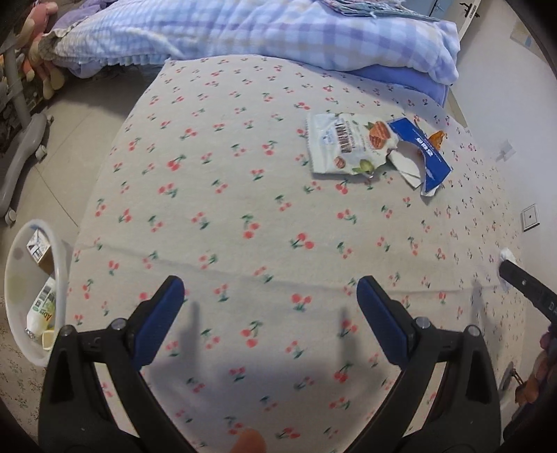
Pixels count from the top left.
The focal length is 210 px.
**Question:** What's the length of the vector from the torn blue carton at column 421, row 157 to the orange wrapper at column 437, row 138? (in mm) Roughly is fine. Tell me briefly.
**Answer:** It comes to 69 millimetres.

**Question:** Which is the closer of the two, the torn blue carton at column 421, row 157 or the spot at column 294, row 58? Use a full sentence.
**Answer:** The torn blue carton at column 421, row 157 is the nearer one.

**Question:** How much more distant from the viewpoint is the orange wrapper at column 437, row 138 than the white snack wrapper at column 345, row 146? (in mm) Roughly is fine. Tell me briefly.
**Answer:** By about 29 millimetres.

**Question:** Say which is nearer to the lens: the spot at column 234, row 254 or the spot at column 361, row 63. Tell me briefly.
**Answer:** The spot at column 234, row 254 sits closer.

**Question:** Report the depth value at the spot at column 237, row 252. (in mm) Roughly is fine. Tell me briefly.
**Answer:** Around 150 millimetres.

